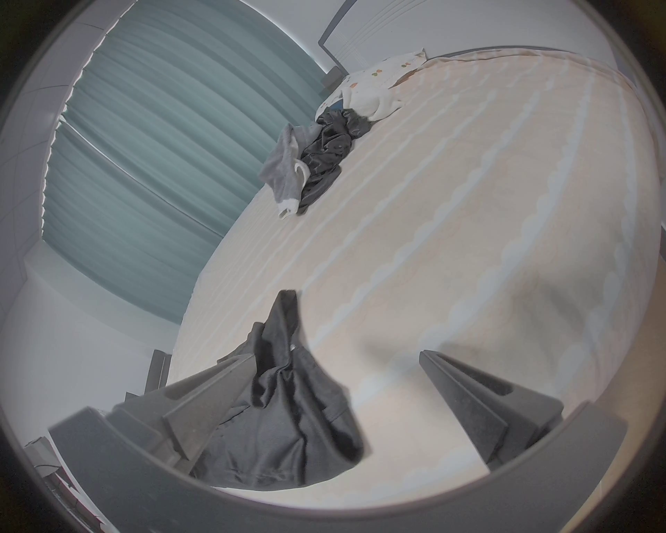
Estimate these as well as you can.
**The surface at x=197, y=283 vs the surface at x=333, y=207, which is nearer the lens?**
The surface at x=333, y=207.

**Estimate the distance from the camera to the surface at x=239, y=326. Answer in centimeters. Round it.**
Somewhere near 32 centimeters.

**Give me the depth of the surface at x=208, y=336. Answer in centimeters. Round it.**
Roughly 44 centimeters from the viewpoint.

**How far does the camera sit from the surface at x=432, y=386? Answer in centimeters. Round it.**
Approximately 9 centimeters.

